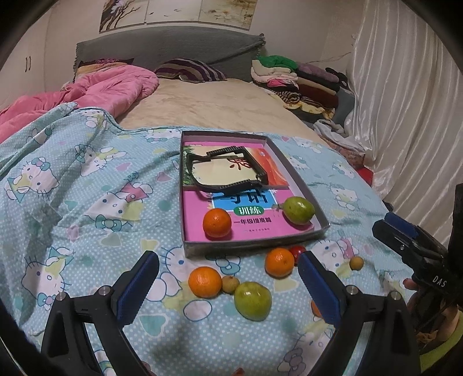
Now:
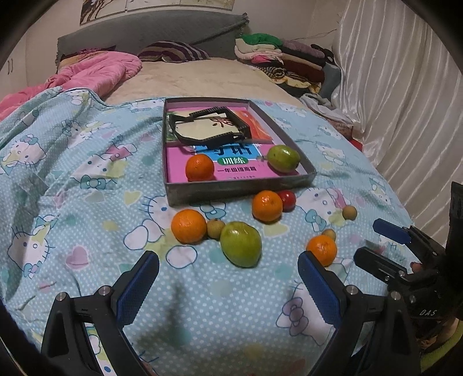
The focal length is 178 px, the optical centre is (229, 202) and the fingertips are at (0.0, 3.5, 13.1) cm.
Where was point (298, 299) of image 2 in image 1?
[299, 349]
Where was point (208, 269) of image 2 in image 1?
[221, 321]
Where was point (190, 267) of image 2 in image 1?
[205, 320]
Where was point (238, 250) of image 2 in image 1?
[250, 309]
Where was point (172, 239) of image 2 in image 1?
[188, 293]
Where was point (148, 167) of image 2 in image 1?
[164, 214]
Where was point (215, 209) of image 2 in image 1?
[230, 264]
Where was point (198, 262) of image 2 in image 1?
[212, 315]
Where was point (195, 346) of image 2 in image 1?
out of view
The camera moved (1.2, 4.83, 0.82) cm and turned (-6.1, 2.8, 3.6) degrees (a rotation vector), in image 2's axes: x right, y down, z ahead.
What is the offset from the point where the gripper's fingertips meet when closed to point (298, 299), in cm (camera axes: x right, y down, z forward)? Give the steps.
Match in image 1: (299, 349)
Lens distortion: too large to triangulate
Depth by eye ≈ 15.1 cm
Right of the camera ≈ 7.0 cm
Down from the camera ≈ 9.9 cm
From the fingertips = (right, down, depth) − fingertips = (7.0, 9.9, 15.1) − (0.0, 3.5, 13.1) = (7.0, 6.4, 2.0) cm
Between the fingers? no
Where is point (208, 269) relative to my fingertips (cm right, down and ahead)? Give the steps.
Match in image 1: (221, 321)
Lens distortion: too large to triangulate
Depth by eye ≈ 16.7 cm
Right of the camera ≈ -2.1 cm
Down from the camera ≈ 6.7 cm
From the fingertips = (right, down, depth) − fingertips = (-2.1, 6.7, 16.7) − (0.0, 3.5, 13.1) = (-2.1, 3.2, 3.6) cm
Between the fingers? no
